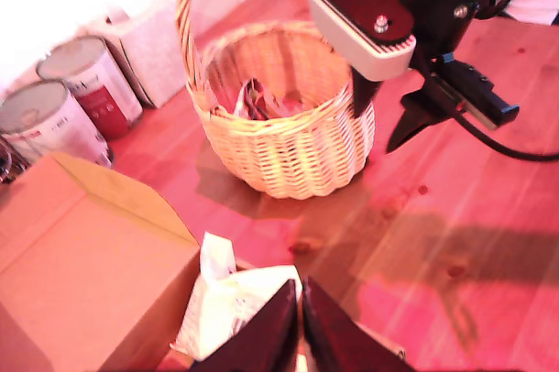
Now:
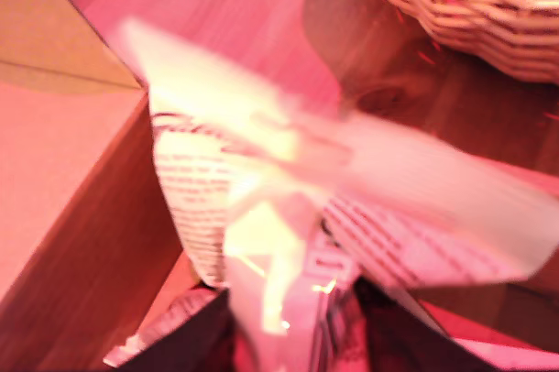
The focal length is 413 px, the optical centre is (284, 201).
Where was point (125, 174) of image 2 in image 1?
[188, 273]
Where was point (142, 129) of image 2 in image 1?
[197, 258]
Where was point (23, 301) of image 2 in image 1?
[151, 313]
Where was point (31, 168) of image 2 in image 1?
[157, 267]
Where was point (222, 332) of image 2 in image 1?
on the gripper
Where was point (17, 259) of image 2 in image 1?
[151, 299]
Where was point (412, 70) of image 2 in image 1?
[315, 238]
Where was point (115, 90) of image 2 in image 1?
[190, 243]
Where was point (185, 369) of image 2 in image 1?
on the gripper
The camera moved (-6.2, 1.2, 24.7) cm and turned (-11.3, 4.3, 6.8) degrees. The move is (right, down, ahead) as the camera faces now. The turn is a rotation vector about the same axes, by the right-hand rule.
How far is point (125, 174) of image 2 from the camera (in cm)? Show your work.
Same point in image 1: (188, 273)
Lens distortion: small
Corrected for the turn = (188, 273) rotated by (11.3, -4.3, -6.8) degrees = (161, 204)
Disparity in x = 161 - 125 = 36 px
Pixels from centre = 161 - 284 = -123 px
Depth = (focal length · move right - pixels from centre · move ahead) / disparity = (413 · (-6.2) - (-123) · 24.7) / 36 = (-2560.6 - (-3038.1)) / 36 = 477.5 / 36 = 13.3 cm
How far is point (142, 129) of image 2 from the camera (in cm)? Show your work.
Same point in image 1: (197, 258)
Lens distortion: small
Corrected for the turn = (197, 258) rotated by (11.3, -4.3, -6.8) degrees = (168, 188)
Disparity in y = 188 - 129 = 59 px
Pixels from centre = 188 - 201 = -13 px
Depth = (focal length · move down - pixels from centre · move ahead) / disparity = (413 · 1.2 - (-13) · 24.7) / 59 = (495.6 - (-321.1)) / 59 = 816.7 / 59 = 13.8 cm
